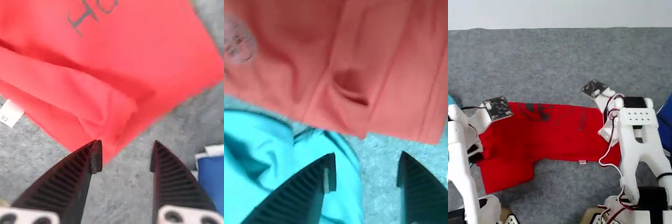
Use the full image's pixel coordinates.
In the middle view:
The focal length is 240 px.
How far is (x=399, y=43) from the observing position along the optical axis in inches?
7.21

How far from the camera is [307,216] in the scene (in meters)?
0.087

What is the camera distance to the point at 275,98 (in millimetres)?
196

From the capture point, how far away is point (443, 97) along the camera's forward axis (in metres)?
0.193

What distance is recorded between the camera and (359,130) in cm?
19.8

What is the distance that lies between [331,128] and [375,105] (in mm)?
41

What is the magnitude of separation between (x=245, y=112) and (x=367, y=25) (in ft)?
0.410

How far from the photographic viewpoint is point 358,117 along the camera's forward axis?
193 millimetres

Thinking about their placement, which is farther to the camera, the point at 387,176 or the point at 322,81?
the point at 387,176

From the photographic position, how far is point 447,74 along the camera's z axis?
18.7 cm

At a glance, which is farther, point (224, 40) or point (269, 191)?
point (269, 191)

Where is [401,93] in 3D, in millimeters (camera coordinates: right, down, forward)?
(54, -15, 196)

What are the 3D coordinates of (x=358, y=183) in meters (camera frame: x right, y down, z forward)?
(0.021, 0.065, 0.220)

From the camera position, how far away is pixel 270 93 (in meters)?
0.193

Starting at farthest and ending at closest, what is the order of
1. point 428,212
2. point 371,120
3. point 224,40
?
point 371,120 → point 224,40 → point 428,212

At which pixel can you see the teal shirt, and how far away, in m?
(232, 155), 0.221 m

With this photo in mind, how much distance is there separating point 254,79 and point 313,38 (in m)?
0.053

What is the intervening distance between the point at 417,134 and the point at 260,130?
13.3 centimetres
